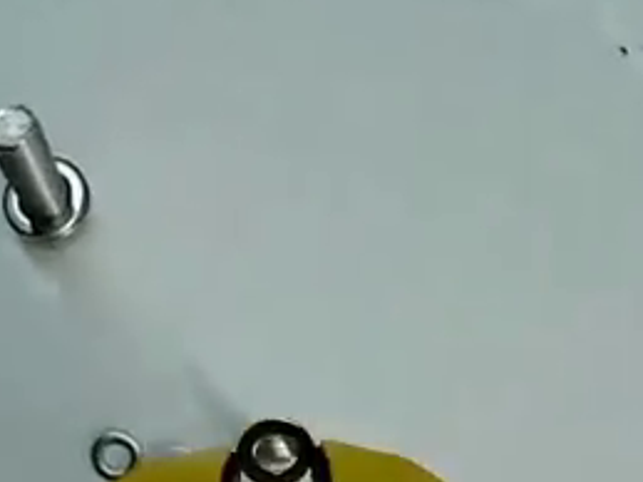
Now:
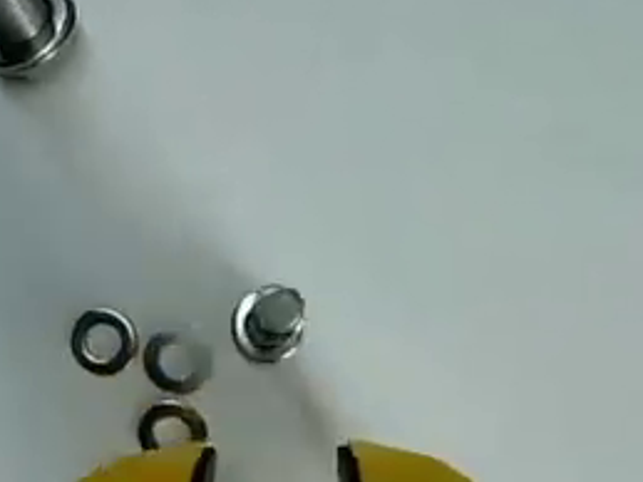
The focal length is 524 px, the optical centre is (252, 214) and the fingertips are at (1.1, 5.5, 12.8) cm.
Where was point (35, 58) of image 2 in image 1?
[58, 232]
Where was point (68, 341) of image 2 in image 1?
[88, 455]
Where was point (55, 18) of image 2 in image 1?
[74, 196]
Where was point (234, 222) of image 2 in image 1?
[223, 367]
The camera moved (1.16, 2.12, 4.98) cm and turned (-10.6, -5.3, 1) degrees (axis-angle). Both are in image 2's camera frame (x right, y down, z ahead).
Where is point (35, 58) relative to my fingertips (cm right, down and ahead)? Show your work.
Same point in image 1: (58, 232)
Lens distortion: too large to triangulate
Depth ~ 15.8 cm
Right of the camera ~ -7.2 cm
Down from the camera ~ -5.2 cm
From the fingertips = (right, down, depth) - fingertips = (-7.2, -5.2, 15.8) - (1.1, 5.5, 12.8) = (-8.3, -10.7, 3.0) cm
Would the fingertips close on that exact spot? no
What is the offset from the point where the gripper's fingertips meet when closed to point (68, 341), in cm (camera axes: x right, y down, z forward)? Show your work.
Same point in image 1: (88, 455)
Lens distortion: too large to triangulate
Depth ~ 14.7 cm
Right of the camera ~ -5.5 cm
Down from the camera ~ 3.8 cm
From the fingertips = (right, down, depth) - fingertips = (-5.5, 3.8, 14.7) - (1.1, 5.5, 12.8) = (-6.6, -1.7, 1.9) cm
Would the fingertips close on that exact spot? no
